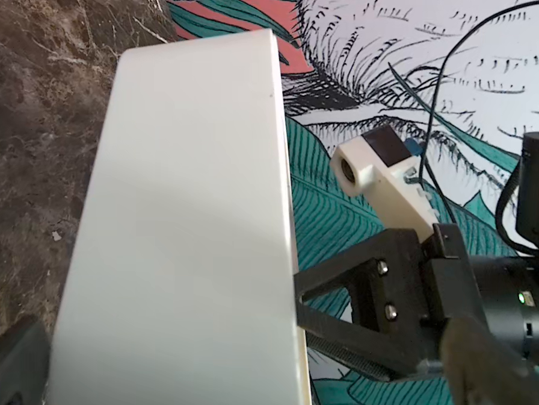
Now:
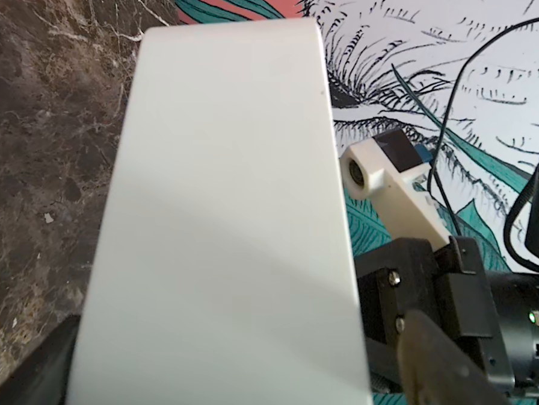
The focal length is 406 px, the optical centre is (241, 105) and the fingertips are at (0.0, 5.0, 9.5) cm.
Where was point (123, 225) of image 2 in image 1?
[100, 228]
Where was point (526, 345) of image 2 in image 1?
[516, 324]
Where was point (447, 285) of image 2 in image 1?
[431, 271]
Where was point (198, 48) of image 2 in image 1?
[168, 64]
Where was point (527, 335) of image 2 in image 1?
[517, 316]
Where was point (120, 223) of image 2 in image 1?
[98, 226]
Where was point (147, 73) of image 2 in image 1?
[121, 89]
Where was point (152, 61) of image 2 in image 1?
[126, 78]
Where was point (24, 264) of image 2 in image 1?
[35, 282]
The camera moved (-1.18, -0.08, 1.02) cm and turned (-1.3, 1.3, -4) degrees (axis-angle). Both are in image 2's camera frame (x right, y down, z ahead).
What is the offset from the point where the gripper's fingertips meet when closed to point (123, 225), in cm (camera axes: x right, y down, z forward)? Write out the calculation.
Same point in image 1: (100, 228)
Lens distortion: small
Without the rotation = (100, 228) rotated by (1.3, -1.3, 4) degrees = (83, 209)
Disparity in x = 83 - 123 = -40 px
Pixels from centre = 83 - 241 = -158 px
Depth = (focal length * move right - pixels from centre * move ahead) / disparity = (406 * (-1.18) - (-158) * 1.02) / (-40) = (-479.08 - (-161.16)) / (-40) = -317.92 / (-40) = 7.9 cm
Right of the camera = (x - centre x) * depth / focal length = (123 - 241) * 7.9 / 406 = -2.3 cm
Down from the camera = (y - centre y) * depth / focal length = (225 - 105) * 7.9 / 406 = 2.3 cm
From the fingertips = (right, down, depth) - fingertips = (-2.3, 2.3, 7.9) - (0.0, 5.0, 9.5) = (-2.3, -2.7, -1.6) cm
Would the fingertips close on that exact spot? no
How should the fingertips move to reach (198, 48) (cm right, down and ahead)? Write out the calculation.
Same point in image 1: (168, 64)
Lens distortion: small
Without the rotation = (168, 64) rotated by (1.3, -1.3, 4) degrees = (162, 49)
Disparity in x = 162 - 198 = -36 px
Pixels from centre = 162 - 241 = -79 px
Depth = (focal length * move right - pixels from centre * move ahead) / disparity = (406 * (-1.18) - (-79) * 1.02) / (-36) = (-479.08 - (-80.58)) / (-36) = -398.5 / (-36) = 11.1 cm
Right of the camera: about -1.2 cm
Down from the camera: about -1.4 cm
From the fingertips = (right, down, depth) - fingertips = (-1.2, -1.4, 11.1) - (0.0, 5.0, 9.5) = (-1.2, -6.4, 1.6) cm
Would the fingertips close on that exact spot? no
